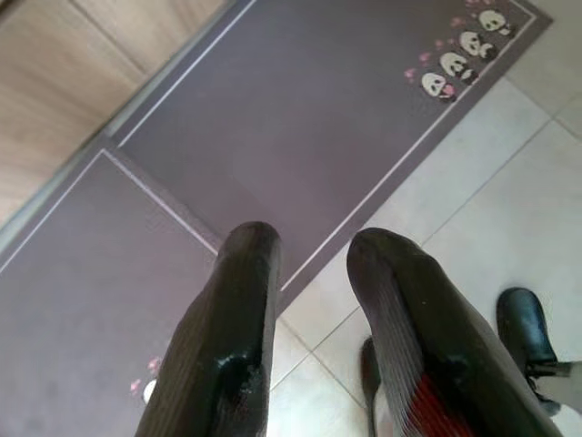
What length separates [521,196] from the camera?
24.64 inches

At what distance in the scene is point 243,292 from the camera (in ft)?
0.211

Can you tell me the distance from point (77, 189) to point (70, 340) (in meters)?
0.275

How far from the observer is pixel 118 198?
2.192 feet

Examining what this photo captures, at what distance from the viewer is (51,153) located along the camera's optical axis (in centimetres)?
62.6

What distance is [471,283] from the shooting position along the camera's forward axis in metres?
0.619

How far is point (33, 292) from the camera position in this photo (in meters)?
0.672

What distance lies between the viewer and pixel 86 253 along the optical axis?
26.24 inches

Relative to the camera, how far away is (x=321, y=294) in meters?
0.633

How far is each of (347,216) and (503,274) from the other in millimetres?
278

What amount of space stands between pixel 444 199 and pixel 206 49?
51.2cm

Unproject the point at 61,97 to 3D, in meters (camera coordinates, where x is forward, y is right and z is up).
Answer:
(0.553, -0.353, 0.181)

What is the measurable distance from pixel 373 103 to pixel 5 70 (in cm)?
53.9

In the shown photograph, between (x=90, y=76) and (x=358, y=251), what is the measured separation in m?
0.619

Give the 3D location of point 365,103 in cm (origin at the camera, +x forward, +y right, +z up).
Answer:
(65.4, 12.6, 20.3)

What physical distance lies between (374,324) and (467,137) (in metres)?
0.645

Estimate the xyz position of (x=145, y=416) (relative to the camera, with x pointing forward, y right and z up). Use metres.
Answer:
(0.055, -0.023, -0.030)

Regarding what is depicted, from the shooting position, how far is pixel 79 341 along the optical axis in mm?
656

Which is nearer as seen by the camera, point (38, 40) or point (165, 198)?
point (38, 40)
